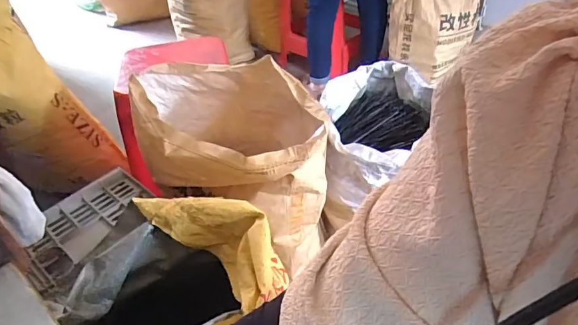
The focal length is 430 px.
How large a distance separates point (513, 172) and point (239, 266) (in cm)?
49.1

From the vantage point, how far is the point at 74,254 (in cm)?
79.7

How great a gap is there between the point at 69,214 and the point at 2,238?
20.41 inches

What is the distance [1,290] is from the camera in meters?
0.354

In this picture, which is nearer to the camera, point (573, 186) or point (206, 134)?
point (573, 186)

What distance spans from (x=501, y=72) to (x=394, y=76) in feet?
2.951

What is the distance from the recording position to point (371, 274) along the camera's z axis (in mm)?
189

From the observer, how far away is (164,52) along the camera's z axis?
1.235 m

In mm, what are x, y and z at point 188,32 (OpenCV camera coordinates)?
(-474, -615, 2069)

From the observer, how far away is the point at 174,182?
844 millimetres

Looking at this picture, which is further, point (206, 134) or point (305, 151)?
point (206, 134)

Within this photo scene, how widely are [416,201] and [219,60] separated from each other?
1.160m

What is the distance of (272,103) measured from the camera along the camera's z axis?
939 millimetres

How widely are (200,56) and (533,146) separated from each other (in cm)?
118.9

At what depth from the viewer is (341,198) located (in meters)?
0.864

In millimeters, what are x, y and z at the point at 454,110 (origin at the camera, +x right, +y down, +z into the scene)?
(63, -20, 163)

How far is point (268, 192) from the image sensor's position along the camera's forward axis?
0.769 meters

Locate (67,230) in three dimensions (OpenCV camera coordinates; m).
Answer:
(-0.415, 0.127, 0.832)

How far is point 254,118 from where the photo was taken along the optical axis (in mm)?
976

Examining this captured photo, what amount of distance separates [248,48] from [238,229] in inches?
70.41

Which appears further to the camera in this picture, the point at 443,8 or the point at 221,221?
the point at 443,8

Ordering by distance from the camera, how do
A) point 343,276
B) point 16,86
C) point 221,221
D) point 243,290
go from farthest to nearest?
1. point 16,86
2. point 221,221
3. point 243,290
4. point 343,276

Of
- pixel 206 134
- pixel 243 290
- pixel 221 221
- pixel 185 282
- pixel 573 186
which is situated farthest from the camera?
pixel 206 134
